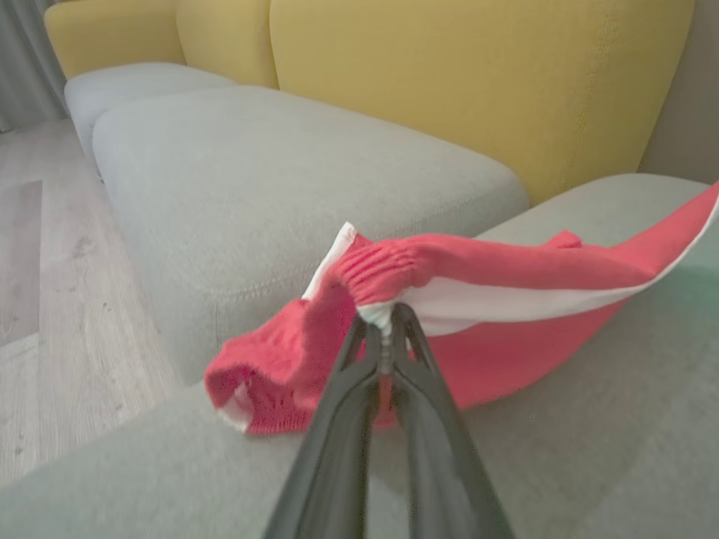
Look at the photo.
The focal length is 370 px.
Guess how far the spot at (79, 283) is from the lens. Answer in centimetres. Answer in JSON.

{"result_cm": 98.3}

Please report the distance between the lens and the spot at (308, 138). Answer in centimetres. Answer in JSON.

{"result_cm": 66.3}

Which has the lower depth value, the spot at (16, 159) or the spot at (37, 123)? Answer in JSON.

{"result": "spot at (16, 159)"}

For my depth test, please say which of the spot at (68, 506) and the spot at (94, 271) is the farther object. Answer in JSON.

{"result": "spot at (94, 271)"}

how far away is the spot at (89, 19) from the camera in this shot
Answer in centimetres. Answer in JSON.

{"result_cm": 186.6}

